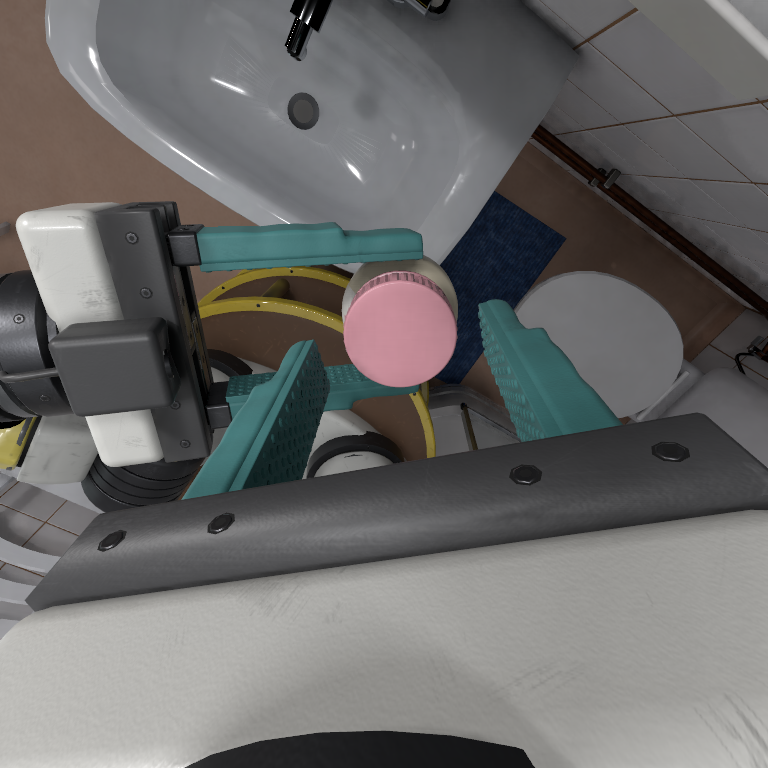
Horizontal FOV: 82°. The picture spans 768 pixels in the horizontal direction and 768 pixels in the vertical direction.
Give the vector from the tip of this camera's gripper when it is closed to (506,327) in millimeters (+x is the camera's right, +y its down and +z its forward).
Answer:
(33, -3, -40)

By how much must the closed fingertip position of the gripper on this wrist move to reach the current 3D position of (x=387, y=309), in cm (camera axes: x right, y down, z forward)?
(-0.5, -1.7, 0.5)

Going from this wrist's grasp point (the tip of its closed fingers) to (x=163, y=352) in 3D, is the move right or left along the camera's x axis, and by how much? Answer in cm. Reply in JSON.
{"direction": "left", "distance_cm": 8.9}

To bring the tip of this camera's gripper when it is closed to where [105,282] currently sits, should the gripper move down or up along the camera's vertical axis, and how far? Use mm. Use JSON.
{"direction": "up", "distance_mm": 23}

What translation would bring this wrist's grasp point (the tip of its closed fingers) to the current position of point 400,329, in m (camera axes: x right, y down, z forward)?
(0.000, -0.009, 0.009)

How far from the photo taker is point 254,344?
69.2cm

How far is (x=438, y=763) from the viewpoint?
0.035 meters

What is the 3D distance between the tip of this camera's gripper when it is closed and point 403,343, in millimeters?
13

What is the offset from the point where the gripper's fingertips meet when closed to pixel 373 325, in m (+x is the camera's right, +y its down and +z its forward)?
(-0.012, -0.011, 0.009)

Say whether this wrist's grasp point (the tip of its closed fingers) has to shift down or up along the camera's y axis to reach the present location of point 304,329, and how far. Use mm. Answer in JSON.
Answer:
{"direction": "up", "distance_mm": 69}

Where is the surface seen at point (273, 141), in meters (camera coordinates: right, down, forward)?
(-0.190, -0.416, 0.755)

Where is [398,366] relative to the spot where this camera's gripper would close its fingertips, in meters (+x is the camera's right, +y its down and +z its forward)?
(0.000, 0.007, 0.017)

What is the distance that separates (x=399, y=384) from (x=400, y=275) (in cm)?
5.0

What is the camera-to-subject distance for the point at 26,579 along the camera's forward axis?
4.060ft

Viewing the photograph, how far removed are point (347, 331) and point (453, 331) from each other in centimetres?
4.7

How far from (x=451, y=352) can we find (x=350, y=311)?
0.049m

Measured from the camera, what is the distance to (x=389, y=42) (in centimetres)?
57.8

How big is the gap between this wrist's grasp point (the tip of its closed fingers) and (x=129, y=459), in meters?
0.134

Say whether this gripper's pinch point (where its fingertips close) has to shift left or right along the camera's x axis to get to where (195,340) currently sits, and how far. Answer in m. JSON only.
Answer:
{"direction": "left", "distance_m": 0.097}

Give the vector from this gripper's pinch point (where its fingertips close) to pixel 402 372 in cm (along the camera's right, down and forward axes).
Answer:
(0.2, 1.0, 1.9)
